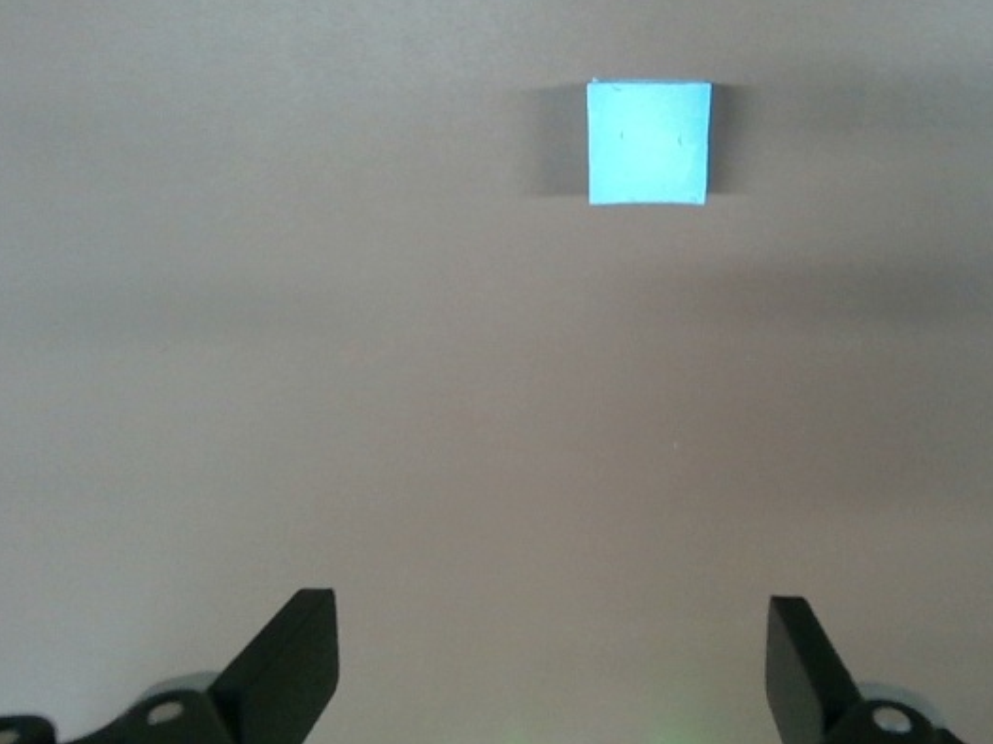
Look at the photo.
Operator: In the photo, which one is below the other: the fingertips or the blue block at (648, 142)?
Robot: In the photo, the fingertips are below the blue block at (648, 142).
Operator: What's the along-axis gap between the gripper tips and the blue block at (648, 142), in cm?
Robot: Close to 21.6 cm.
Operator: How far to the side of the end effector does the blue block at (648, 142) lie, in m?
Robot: Maybe 0.035 m to the right.
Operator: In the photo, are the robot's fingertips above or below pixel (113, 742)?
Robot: The robot's fingertips appear above pixel (113, 742) in the photo.
